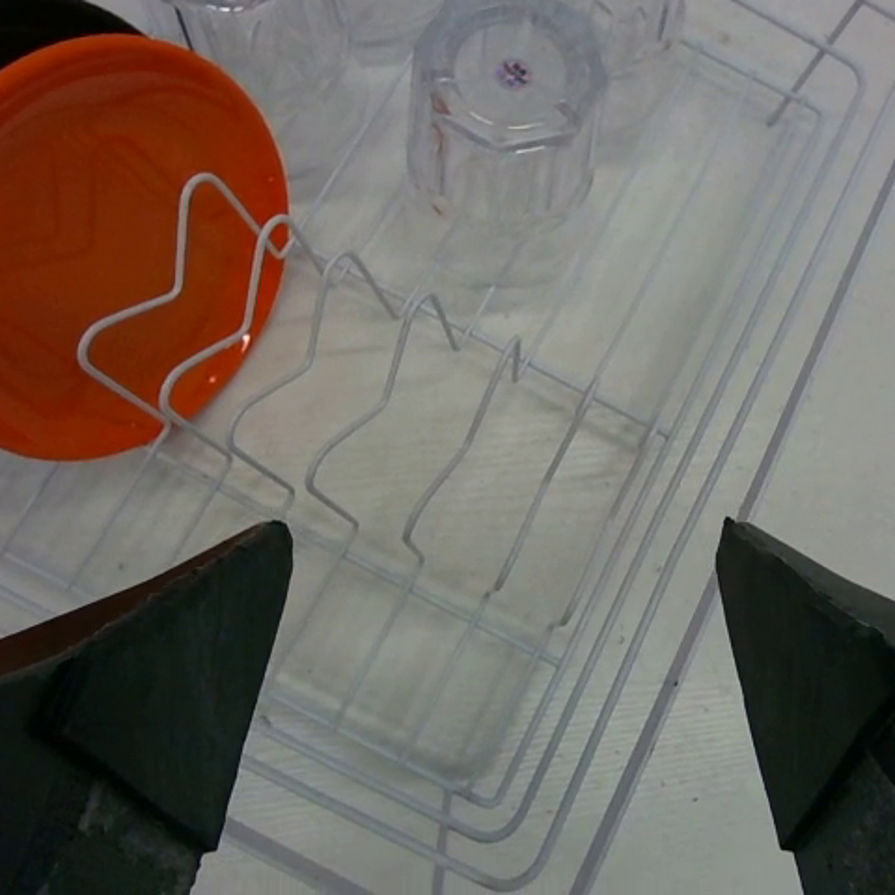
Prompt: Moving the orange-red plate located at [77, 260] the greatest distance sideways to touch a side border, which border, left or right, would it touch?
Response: right

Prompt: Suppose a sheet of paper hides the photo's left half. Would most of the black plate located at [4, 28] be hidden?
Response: yes

